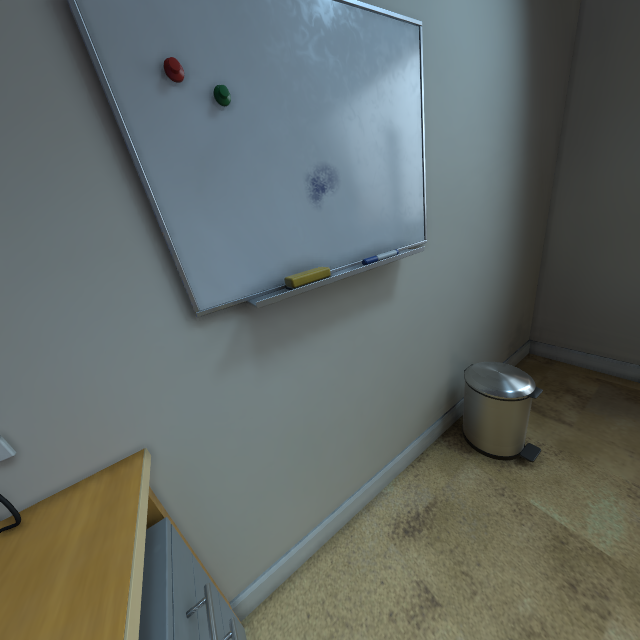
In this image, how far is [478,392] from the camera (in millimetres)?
1012

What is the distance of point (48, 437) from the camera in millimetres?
428

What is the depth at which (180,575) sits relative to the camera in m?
0.472

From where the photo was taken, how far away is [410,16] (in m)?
0.628

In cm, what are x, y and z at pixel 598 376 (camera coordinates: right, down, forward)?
(163.4, 33.1, 139.9)

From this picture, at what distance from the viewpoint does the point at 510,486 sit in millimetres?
972

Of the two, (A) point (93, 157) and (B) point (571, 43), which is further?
(B) point (571, 43)

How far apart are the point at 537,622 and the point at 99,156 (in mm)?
1488

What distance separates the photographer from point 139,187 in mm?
419

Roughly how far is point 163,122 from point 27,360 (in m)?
0.459

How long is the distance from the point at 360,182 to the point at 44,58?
1.923ft

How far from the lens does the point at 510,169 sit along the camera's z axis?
1058 mm

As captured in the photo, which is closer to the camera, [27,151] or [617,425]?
[27,151]

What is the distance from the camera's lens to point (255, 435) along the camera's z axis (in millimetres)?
659

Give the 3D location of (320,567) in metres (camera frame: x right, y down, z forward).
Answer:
(0.002, 0.885, 0.853)

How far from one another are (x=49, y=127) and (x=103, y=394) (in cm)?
44.0

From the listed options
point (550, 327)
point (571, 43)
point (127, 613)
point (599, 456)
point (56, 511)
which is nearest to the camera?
point (127, 613)

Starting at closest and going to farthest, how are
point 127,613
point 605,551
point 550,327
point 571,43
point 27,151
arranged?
point 127,613 < point 27,151 < point 605,551 < point 571,43 < point 550,327

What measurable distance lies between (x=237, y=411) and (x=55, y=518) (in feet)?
1.086

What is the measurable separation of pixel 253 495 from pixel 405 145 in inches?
44.08

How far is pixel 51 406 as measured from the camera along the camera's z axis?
42.1cm

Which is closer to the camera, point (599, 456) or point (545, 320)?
point (599, 456)

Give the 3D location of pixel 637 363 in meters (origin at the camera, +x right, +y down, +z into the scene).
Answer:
(1.728, 0.237, 1.297)
